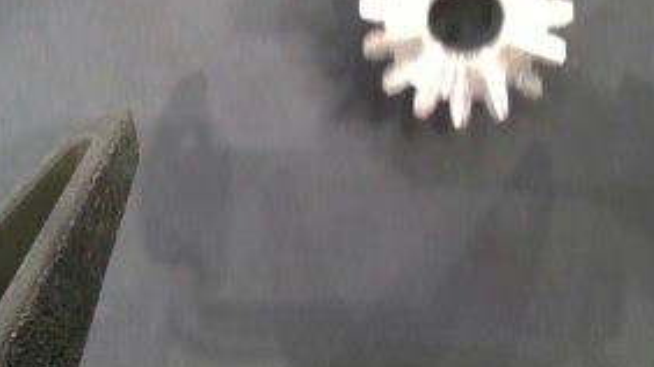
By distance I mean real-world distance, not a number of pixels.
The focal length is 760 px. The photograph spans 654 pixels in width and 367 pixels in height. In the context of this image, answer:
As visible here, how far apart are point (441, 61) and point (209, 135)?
63mm

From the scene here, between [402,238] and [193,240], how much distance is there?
0.053m

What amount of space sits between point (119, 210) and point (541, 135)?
0.102 m

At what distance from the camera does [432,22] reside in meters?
0.167

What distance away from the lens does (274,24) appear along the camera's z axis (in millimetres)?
175

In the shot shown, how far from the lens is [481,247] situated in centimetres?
18.7

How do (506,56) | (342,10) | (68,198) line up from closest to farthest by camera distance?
(68,198), (506,56), (342,10)

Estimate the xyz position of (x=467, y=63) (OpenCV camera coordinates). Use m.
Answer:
(0.028, -0.024, 0.150)

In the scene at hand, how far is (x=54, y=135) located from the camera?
18.9 centimetres

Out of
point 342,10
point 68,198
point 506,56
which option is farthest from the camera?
point 342,10

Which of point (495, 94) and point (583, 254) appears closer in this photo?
point (495, 94)

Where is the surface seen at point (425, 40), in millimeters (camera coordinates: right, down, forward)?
(20, -29, 149)

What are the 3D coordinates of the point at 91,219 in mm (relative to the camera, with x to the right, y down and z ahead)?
(-32, 5, 105)

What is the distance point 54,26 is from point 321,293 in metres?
0.092

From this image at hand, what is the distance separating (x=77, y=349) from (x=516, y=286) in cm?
11.9

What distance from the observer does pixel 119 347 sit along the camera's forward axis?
20.6cm

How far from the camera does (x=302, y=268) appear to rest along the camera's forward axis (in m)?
0.193

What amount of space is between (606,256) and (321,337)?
76 millimetres

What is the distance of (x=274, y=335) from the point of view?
20.0 cm

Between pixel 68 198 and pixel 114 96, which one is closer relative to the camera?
pixel 68 198

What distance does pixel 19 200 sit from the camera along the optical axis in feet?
0.326

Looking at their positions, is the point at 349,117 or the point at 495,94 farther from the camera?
the point at 349,117

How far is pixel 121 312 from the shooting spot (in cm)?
20.3
